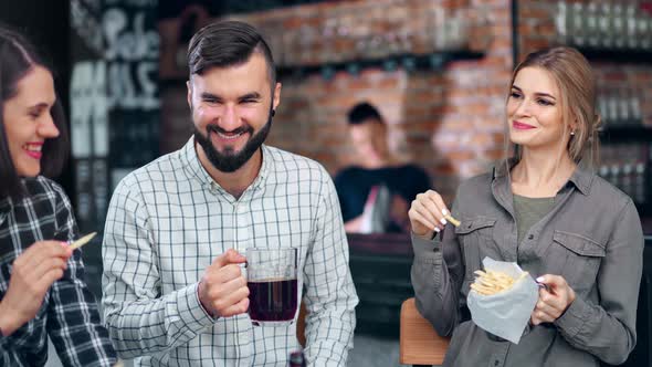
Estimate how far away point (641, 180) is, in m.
5.137
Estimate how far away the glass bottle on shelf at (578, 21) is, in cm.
507.4
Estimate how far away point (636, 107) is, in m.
5.258
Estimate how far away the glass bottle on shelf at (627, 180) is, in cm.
510.2
